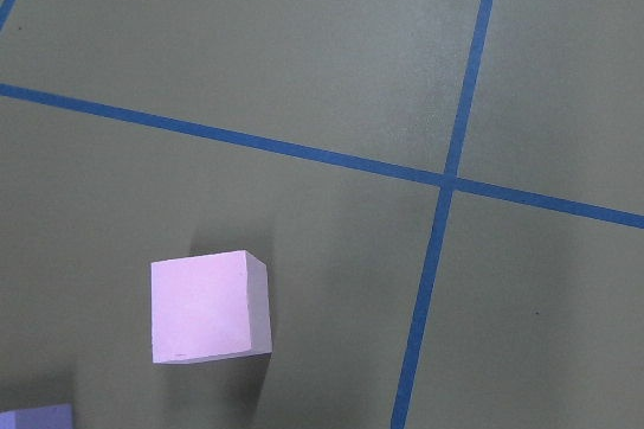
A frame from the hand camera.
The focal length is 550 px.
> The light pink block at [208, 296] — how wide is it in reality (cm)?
7.5
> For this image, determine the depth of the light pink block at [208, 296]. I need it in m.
0.337
